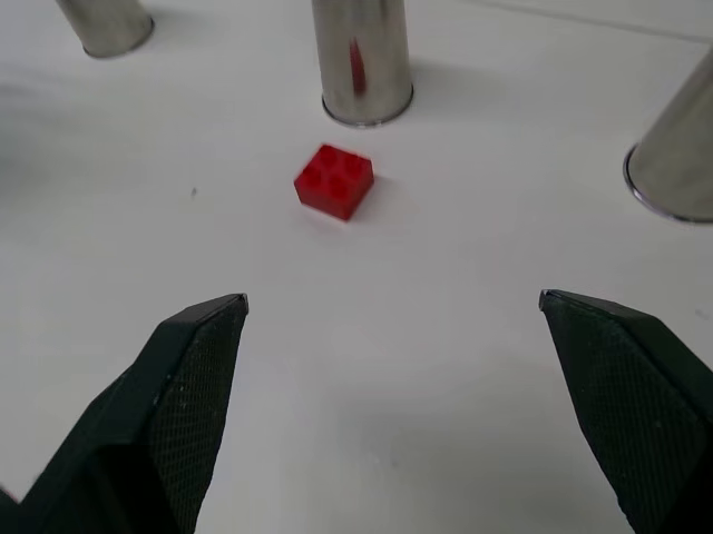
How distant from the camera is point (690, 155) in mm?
192

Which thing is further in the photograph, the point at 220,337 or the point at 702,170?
the point at 702,170

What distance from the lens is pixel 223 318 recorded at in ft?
0.285

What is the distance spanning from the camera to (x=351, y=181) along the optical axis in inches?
9.00

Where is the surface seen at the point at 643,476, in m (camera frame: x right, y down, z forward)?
(0.046, 0.033, 0.068)

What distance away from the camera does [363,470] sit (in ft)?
0.476

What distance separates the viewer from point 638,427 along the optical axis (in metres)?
0.068

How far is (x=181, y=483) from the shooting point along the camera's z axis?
0.065m

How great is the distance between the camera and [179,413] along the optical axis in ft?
0.213

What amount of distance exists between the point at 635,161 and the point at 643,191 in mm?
16

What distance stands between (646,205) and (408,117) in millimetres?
138

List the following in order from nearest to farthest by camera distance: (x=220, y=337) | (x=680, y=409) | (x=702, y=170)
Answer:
(x=680, y=409), (x=220, y=337), (x=702, y=170)

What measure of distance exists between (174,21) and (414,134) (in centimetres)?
23.0

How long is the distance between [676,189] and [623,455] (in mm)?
185

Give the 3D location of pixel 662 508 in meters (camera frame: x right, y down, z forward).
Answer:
(0.046, 0.036, 0.064)

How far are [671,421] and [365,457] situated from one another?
104 millimetres

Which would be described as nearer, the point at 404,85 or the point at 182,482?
the point at 182,482

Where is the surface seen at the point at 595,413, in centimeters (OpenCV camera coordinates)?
(4.6, 2.7, 8.1)

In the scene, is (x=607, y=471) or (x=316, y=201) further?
(x=316, y=201)

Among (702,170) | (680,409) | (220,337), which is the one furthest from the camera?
(702,170)

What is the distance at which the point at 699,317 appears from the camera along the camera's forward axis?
0.189 meters

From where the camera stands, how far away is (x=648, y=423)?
0.217 feet

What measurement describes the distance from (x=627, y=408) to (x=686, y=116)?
175 millimetres
